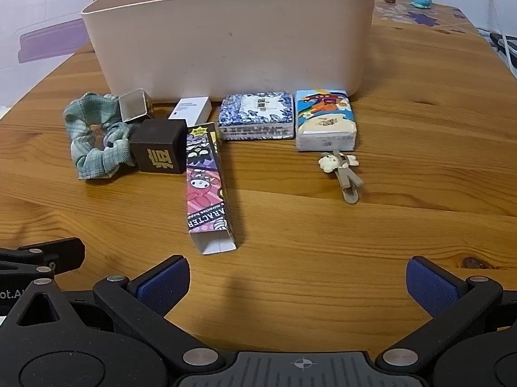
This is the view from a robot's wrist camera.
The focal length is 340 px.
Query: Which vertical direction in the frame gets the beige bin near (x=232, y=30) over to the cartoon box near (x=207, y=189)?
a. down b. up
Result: a
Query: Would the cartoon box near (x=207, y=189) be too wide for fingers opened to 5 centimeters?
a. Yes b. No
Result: b
